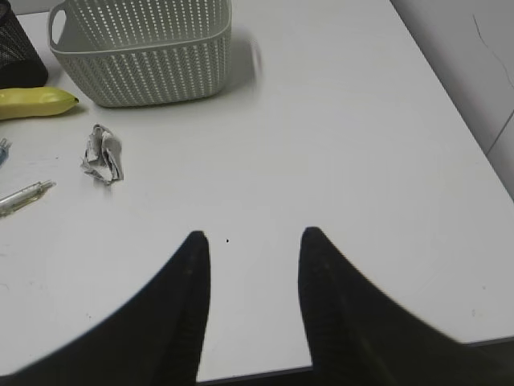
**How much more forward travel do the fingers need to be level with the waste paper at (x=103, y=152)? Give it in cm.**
30.9

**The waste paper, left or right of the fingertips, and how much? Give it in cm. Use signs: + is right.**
-16.0

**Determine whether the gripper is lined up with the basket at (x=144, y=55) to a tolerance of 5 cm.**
nope

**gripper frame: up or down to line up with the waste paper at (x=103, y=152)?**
down

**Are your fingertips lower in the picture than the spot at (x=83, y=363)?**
nope

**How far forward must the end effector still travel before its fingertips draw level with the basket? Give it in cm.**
34.2

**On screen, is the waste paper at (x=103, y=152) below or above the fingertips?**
above

